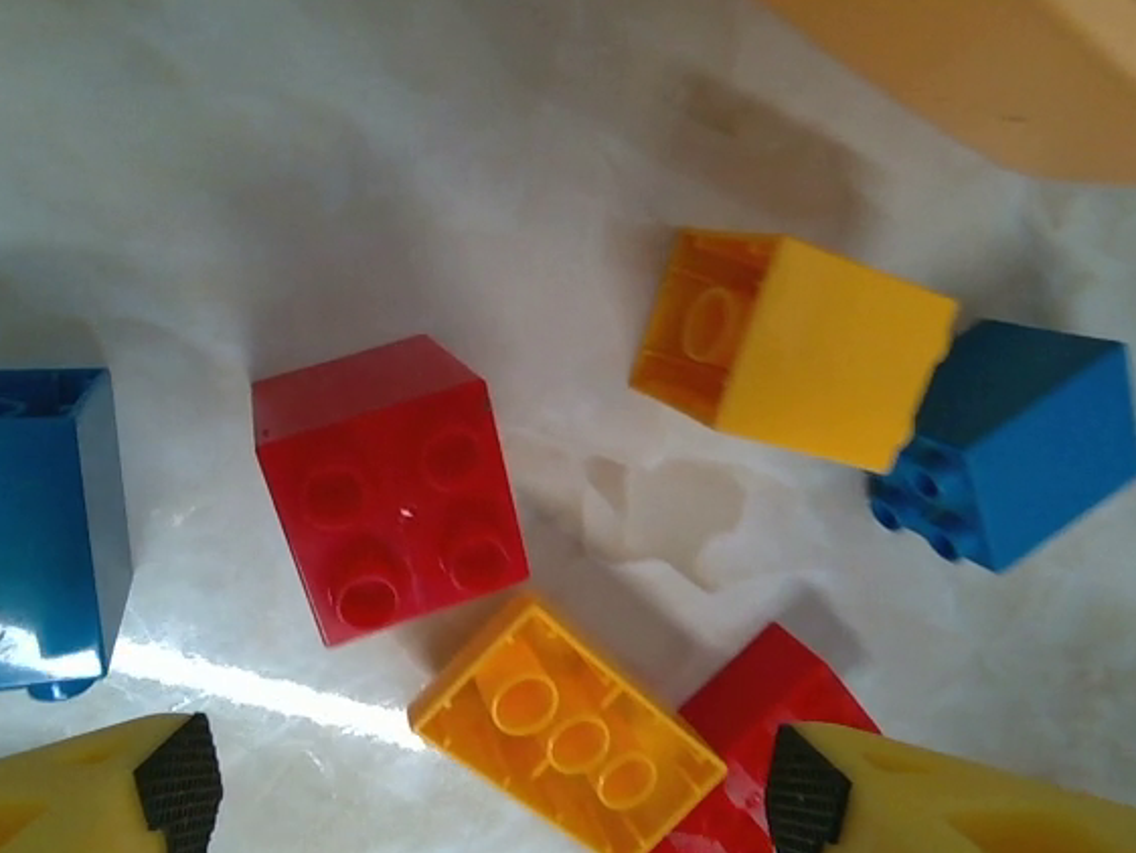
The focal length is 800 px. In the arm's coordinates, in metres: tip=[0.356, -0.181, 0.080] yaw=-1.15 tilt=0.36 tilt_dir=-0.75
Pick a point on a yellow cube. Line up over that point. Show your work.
Yellow cube: at (825, 347)
Where the gripper would land: (381, 547)
Error right in the picture ~ 0.066 m
Error up in the picture ~ 0.040 m
Picture right, in the arm's axes = (cos(yaw), sin(yaw)) = (cos(-1.15), sin(-1.15)) = (0.408, -0.913)
Picture up, in the arm's axes = (-sin(yaw), cos(yaw)) = (0.913, 0.408)
Move = error right * picture right + error up * picture up = 0.066 * (0.408, -0.913) + 0.040 * (0.913, 0.408) = (0.063, -0.044) m
New position = tip + move = (0.356, -0.181) + (0.063, -0.044) = (0.419, -0.225) m
Distance to move = sqrt(0.063**2 + (-0.044)**2) = 0.077 m
Lined up before moving (within 0.02 m)? 0.077 >= 0.02, so no
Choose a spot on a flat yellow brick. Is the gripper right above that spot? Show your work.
Flat yellow brick: at (561, 734)
Where the gripper would land: (381, 547)
Error right in the picture ~ 0.030 m
Error up in the picture ~ -0.035 m
Picture right, in the arm's axes = (cos(yaw), sin(yaw)) = (cos(-1.15), sin(-1.15)) = (0.408, -0.913)
Picture up, in the arm's axes = (-sin(yaw), cos(yaw)) = (0.913, 0.408)
Move = error right * picture right + error up * picture up = 0.030 * (0.408, -0.913) + (-0.035) * (0.913, 0.408) = (-0.020, -0.042) m
New position = tip + move = (0.356, -0.181) + (-0.020, -0.042) = (0.336, -0.223) m
Distance to move = sqrt((-0.020)**2 + (-0.042)**2) = 0.047 m
Lined up (within 0.02 m)? 0.047 >= 0.02, so no
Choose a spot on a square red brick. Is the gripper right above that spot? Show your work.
Square red brick: at (383, 487)
Where the gripper would land: (381, 547)
Error right in the picture ~ -0.007 m
Error up in the picture ~ 0.026 m
Picture right, in the arm's axes = (cos(yaw), sin(yaw)) = (cos(-1.15), sin(-1.15)) = (0.408, -0.913)
Picture up, in the arm's axes = (-sin(yaw), cos(yaw)) = (0.913, 0.408)
Move = error right * picture right + error up * picture up = -0.007 * (0.408, -0.913) + 0.026 * (0.913, 0.408) = (0.021, 0.017) m
New position = tip + move = (0.356, -0.181) + (0.021, 0.017) = (0.377, -0.164) m
Distance to move = sqrt(0.021**2 + 0.017**2) = 0.027 m
Lined up (within 0.02 m)? 0.027 >= 0.02, so no
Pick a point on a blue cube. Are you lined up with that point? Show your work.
Blue cube: at (1017, 440)
Where the gripper would land: (381, 547)
Error right in the picture ~ 0.113 m
Error up in the picture ~ 0.021 m
Picture right, in the arm's axes = (cos(yaw), sin(yaw)) = (cos(-1.15), sin(-1.15)) = (0.408, -0.913)
Picture up, in the arm's axes = (-sin(yaw), cos(yaw)) = (0.913, 0.408)
Move = error right * picture right + error up * picture up = 0.113 * (0.408, -0.913) + 0.021 * (0.913, 0.408) = (0.065, -0.095) m
New position = tip + move = (0.356, -0.181) + (0.065, -0.095) = (0.421, -0.276) m
Distance to move = sqrt(0.065**2 + (-0.095)**2) = 0.115 m
Lined up (within 0.02 m)? 0.115 >= 0.02, so no
